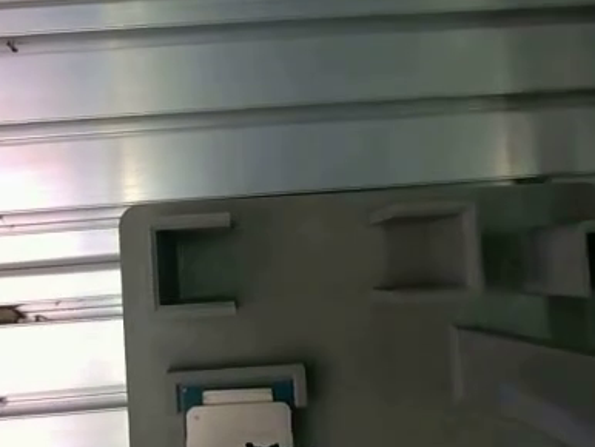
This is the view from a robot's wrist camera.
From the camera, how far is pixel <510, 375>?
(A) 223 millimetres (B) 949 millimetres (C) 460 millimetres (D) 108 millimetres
A
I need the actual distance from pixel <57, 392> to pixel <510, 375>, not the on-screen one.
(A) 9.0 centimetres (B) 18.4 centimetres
B
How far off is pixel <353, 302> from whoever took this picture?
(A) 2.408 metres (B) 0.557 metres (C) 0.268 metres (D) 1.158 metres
C
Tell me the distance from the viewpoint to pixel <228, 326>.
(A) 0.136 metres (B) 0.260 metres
B
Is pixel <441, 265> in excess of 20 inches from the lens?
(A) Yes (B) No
B
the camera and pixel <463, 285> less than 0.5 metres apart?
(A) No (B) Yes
B
